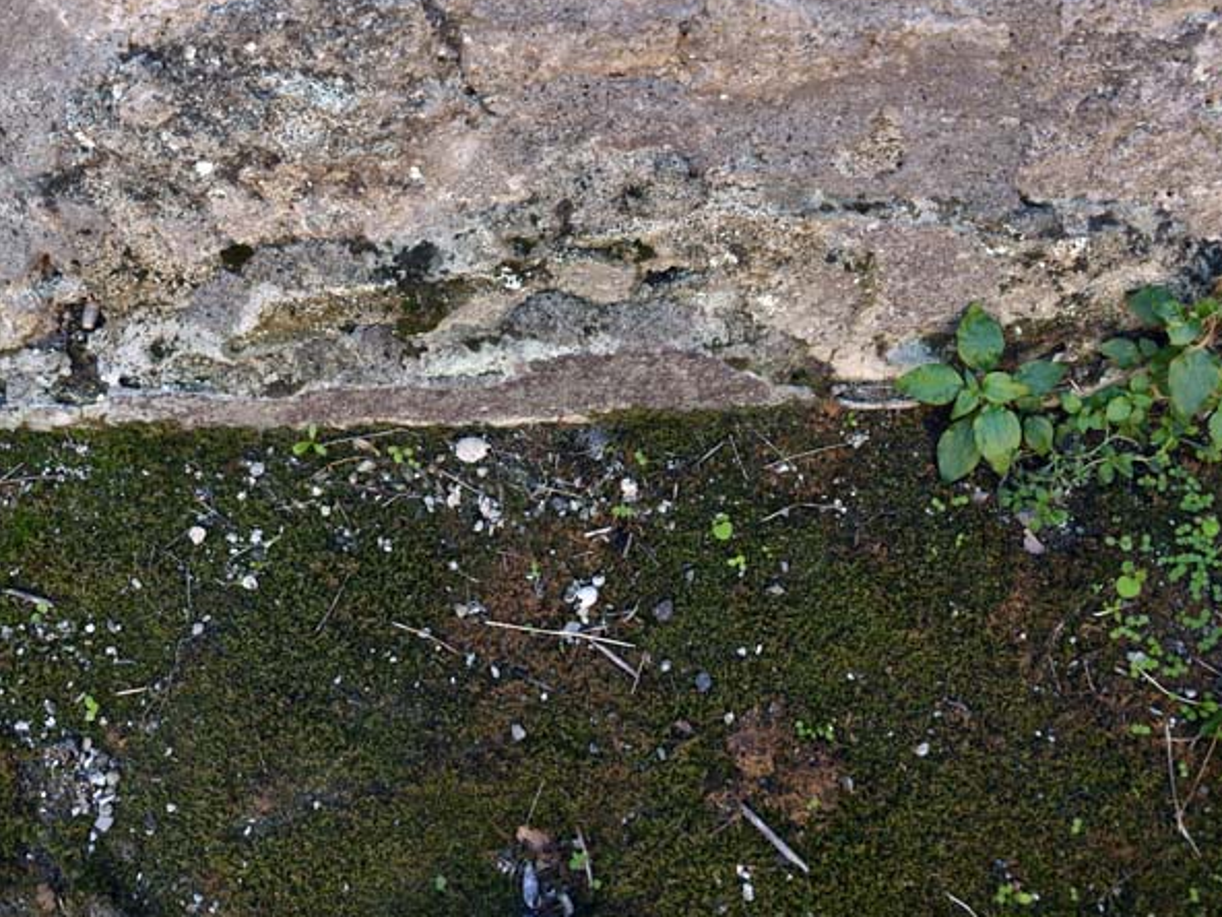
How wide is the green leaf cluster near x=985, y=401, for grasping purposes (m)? 0.074 m
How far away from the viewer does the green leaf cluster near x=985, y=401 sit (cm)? 74.8 cm
